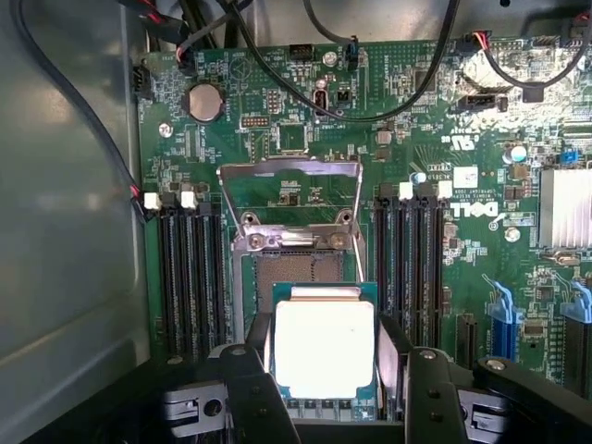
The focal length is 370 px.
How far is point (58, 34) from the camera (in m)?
0.15
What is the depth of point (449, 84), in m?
0.20
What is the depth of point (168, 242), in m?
0.21
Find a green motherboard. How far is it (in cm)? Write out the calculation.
Pixel: (469, 153)
Endpoints: (154, 219), (540, 219)
Size in pixels = 540 - 154 = 386 px
Real size ~ 22.0 cm
Depth = focal length * real size / size in pixels = 370 * 22.0 / 386 = 21.1 cm
